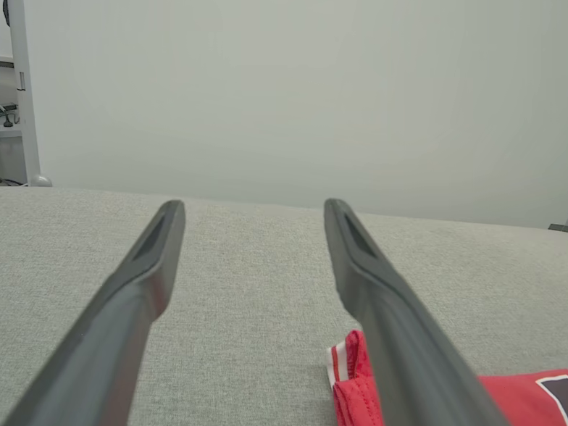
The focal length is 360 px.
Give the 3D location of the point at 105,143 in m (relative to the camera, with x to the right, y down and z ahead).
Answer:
(-0.360, -0.142, 0.670)

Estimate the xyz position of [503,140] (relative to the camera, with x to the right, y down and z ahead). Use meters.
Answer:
(0.442, -0.149, 0.752)

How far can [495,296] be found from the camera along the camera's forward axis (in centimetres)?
41.6

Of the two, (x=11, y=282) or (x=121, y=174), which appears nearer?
(x=11, y=282)

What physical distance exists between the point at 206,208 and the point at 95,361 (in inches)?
16.79

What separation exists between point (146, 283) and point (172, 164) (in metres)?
0.67

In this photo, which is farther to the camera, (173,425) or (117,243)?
(117,243)

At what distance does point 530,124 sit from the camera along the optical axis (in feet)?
2.43

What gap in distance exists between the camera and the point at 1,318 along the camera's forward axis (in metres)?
0.25

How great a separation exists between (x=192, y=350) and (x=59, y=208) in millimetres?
267

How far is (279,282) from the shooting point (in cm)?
35.8

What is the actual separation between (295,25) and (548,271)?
1.726 ft

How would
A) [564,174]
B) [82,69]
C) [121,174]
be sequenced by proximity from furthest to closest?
[564,174], [121,174], [82,69]

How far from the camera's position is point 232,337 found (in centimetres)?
29.0

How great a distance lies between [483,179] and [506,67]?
0.23m

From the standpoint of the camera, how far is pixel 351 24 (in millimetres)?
609

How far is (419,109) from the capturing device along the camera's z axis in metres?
0.70

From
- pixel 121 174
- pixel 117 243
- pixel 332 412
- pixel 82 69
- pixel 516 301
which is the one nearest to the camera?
pixel 332 412

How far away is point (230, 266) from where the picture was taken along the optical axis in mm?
365

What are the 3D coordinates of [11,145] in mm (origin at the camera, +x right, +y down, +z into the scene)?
(-1178, -288, 1379)

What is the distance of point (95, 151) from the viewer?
0.68 m

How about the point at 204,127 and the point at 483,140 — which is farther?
the point at 483,140

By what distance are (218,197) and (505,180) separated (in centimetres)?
61.3
